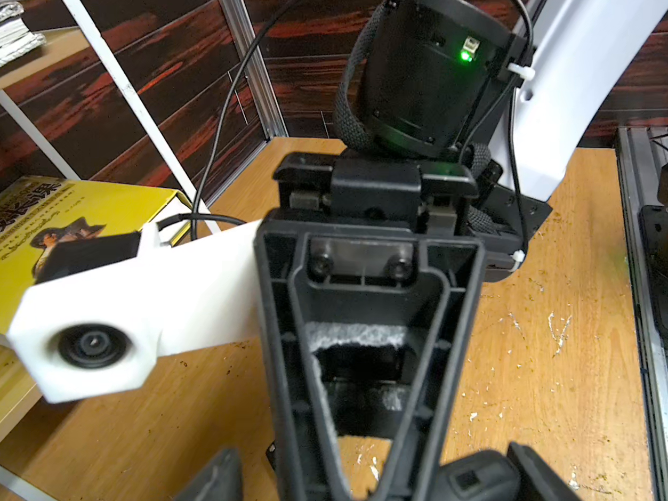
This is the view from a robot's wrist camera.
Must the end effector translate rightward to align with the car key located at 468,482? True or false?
true
